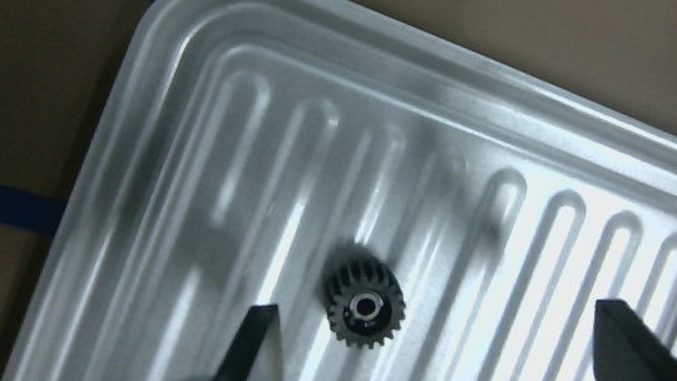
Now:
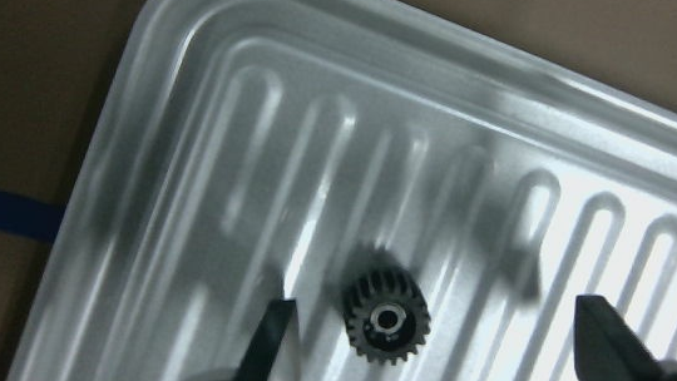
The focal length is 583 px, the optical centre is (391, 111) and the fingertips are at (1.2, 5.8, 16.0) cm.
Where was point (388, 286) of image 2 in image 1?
[367, 276]
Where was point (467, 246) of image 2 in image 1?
[440, 239]
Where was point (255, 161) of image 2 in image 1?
[244, 159]
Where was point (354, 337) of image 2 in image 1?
[334, 323]
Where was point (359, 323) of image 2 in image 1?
[339, 310]
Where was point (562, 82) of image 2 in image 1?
[529, 88]
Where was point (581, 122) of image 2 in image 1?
[546, 125]
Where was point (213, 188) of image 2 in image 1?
[205, 184]
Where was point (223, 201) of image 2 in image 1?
[214, 195]
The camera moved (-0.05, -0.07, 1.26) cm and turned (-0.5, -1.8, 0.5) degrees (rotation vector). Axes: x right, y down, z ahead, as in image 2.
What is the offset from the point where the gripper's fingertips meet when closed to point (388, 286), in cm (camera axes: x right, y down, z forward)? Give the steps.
Match in image 1: (367, 276)
Lens distortion: small, but the shift is too small to rely on once the turn is undone
Depth by eye ≈ 14.9 cm
Right of the camera = (x - centre x) × depth / focal length = (388 - 391) × 14.9 / 583 = -0.1 cm
Down from the camera = (y - centre y) × depth / focal length = (286 - 111) × 14.9 / 583 = 4.5 cm
Offset = (right, down, depth) - fingertips = (-0.1, 4.5, 14.9) - (1.2, 5.8, 16.0) = (-1.3, -1.3, -1.1) cm
Would closing now pinch that exact spot? maybe
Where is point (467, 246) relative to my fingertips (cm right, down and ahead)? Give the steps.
Match in image 1: (440, 239)
Lens distortion: small
Corrected for the turn = (440, 239) rotated by (0.5, 1.8, -0.5) degrees = (459, 234)
Parallax in y = 234 - 246 = -12 px
Pixels from centre = 234 - 111 = 123 px
Depth = (focal length × move down - pixels from centre × move ahead) / parallax = (583 × (-0.07) - 123 × 1.26) / (-12) = (-40.81 - 154.98) / (-12) = -195.79 / (-12) = 16.3 cm
Right of the camera = (x - centre x) × depth / focal length = (467 - 391) × 16.3 / 583 = 2.1 cm
Down from the camera = (y - centre y) × depth / focal length = (246 - 111) × 16.3 / 583 = 3.8 cm
Offset = (right, down, depth) - fingertips = (2.1, 3.8, 16.3) - (1.2, 5.8, 16.0) = (0.9, -2.0, 0.3) cm
Would closing now pinch that exact spot? no
